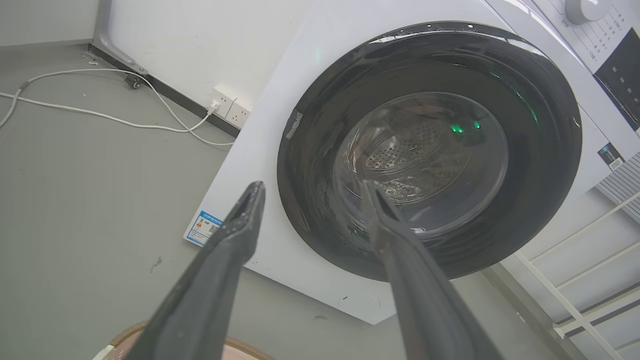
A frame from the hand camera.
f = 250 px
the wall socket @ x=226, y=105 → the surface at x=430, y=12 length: 36.0 inches
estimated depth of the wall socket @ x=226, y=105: 41.5 inches
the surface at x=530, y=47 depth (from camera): 12.5 inches
